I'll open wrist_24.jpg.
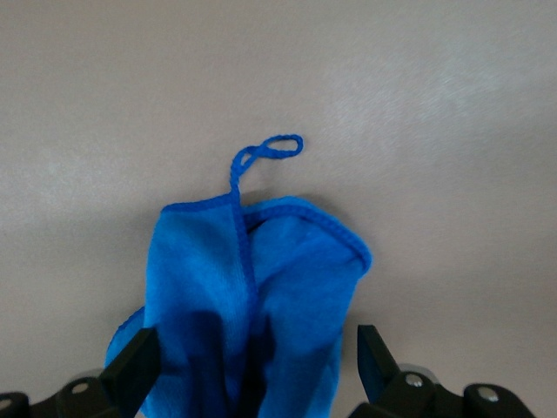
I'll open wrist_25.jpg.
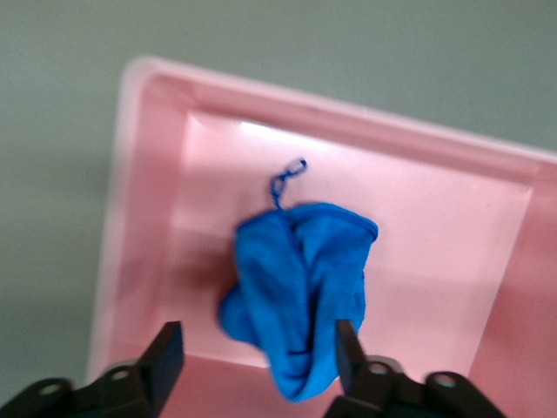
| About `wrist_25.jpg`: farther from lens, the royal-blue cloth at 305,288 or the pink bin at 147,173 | the royal-blue cloth |
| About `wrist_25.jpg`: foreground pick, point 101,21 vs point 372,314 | point 101,21 |
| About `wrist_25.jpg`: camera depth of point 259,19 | 25.3 centimeters |
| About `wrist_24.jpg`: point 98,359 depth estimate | 19.0 centimeters |
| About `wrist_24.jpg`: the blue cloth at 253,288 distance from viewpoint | 14.4 centimeters |
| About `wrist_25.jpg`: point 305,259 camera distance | 26.0 centimeters |
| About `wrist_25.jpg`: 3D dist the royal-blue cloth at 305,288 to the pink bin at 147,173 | 13.8 centimeters |
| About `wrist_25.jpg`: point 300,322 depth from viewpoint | 25.1 centimeters |
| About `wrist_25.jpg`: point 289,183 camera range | 27.8 centimeters |
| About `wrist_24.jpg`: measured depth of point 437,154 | 16.3 centimeters |
